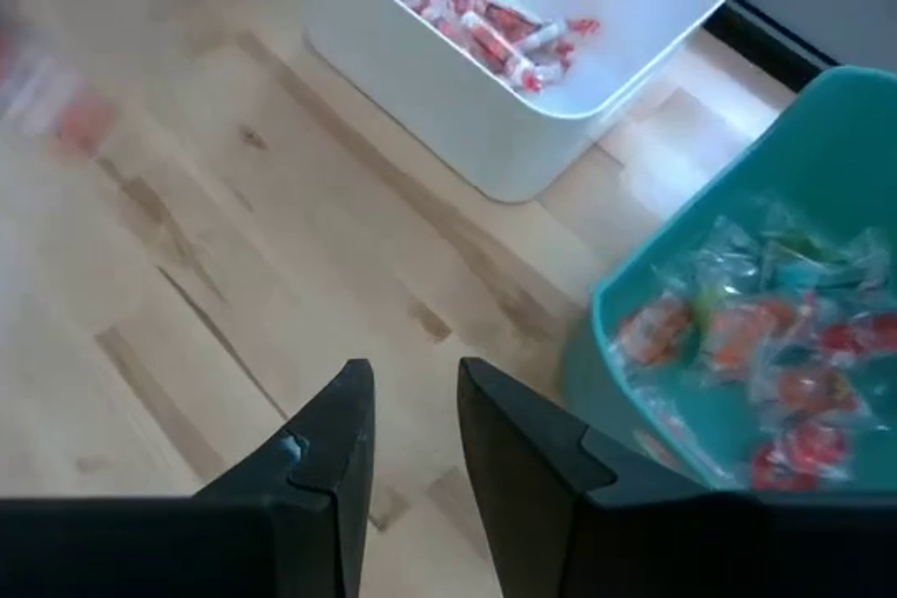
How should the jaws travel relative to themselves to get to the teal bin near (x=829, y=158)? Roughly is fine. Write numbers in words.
Right: eight inches / up: one inch / forward: seven inches

